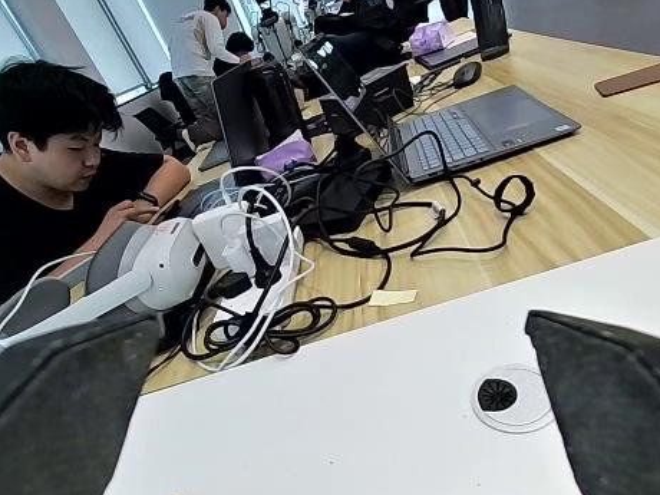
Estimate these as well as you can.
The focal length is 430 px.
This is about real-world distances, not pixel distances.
- distance from pixel [588, 105] to pixel [418, 350]: 56.0 centimetres
- range pixel [488, 399] to pixel [274, 408]: 17.9 centimetres
- pixel [547, 471] depth value: 23.8 centimetres
